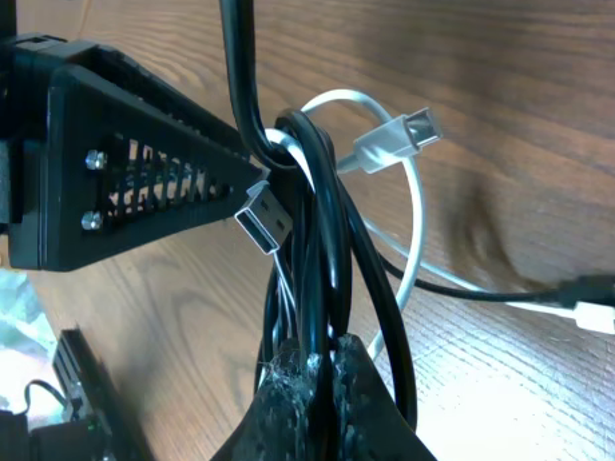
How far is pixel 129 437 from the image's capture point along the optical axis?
1.586 ft

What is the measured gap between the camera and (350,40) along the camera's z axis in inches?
12.65

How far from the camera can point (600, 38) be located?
20.6 centimetres

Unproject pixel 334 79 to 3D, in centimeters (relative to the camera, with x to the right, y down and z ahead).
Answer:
(2.1, -11.5, 32.8)

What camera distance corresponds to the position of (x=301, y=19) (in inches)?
14.34

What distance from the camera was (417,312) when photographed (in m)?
0.258

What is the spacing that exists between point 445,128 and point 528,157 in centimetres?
5.3

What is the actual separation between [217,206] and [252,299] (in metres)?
0.212

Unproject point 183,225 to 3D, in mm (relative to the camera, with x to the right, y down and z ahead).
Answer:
(-46, -2, 162)

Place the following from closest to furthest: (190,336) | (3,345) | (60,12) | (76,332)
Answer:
1. (190,336)
2. (76,332)
3. (60,12)
4. (3,345)

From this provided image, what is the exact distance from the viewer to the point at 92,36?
0.748 metres

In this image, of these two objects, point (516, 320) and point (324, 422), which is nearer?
point (324, 422)

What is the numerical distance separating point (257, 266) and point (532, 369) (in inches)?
8.70

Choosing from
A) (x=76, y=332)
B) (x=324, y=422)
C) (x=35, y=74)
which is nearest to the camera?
(x=324, y=422)

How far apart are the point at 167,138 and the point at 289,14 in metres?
0.276

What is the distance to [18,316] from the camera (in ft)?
3.065

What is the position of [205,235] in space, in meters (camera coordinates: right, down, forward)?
(-0.101, 0.005, 0.429)

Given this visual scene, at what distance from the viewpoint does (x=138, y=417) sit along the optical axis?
483mm

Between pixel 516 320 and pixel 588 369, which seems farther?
pixel 516 320

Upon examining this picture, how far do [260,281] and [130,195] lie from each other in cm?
21.9

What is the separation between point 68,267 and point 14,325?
38.99 inches

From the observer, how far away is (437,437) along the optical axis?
241 millimetres

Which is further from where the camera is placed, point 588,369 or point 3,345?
point 3,345
